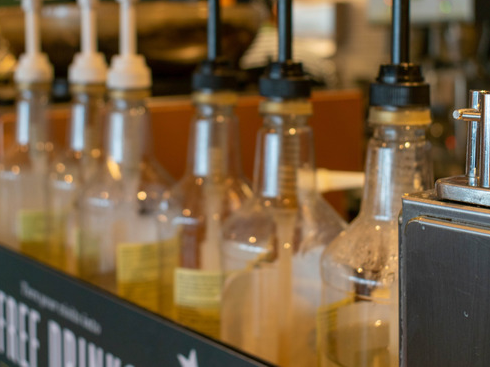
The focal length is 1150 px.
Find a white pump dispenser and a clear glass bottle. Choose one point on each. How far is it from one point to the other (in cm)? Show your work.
White pump dispenser: pixel (126, 168), depth ≈ 107.1 cm
Clear glass bottle: pixel (202, 214), depth ≈ 98.1 cm
Gap in the image plane ≈ 8.2 cm
Depth gap = 107.1 − 98.1 = 9.0 cm
Total distance = √(gap in the image plane² + depth gap²) = √(8.2² + 9.0²) = 12.2 cm
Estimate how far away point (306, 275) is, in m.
0.904
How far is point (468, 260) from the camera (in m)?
0.660
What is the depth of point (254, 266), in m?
0.900
